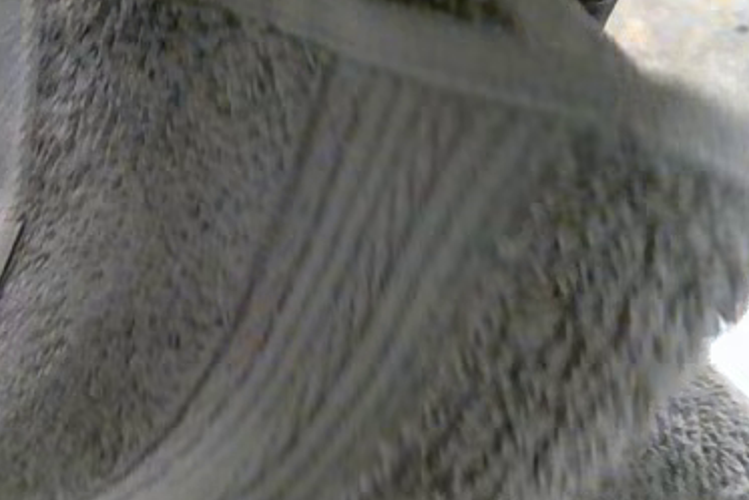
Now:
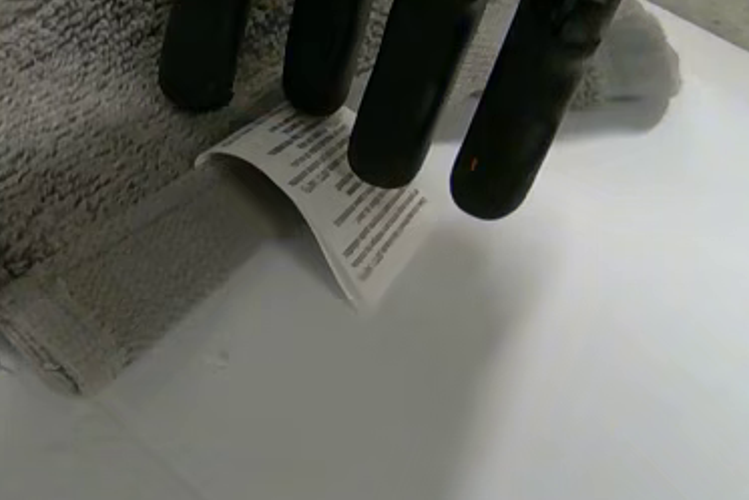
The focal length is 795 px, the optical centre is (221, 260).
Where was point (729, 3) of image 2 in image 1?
out of view
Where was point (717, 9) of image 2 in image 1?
out of view
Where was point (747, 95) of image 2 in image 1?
out of view
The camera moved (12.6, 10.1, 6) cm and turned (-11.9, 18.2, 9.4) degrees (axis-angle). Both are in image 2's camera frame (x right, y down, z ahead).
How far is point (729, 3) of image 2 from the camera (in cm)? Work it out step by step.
Match in image 1: out of view, so can't triangulate
Estimated depth: about 49.5 cm
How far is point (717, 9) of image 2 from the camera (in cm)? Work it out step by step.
Match in image 1: out of view, so can't triangulate
Estimated depth: about 49.9 cm
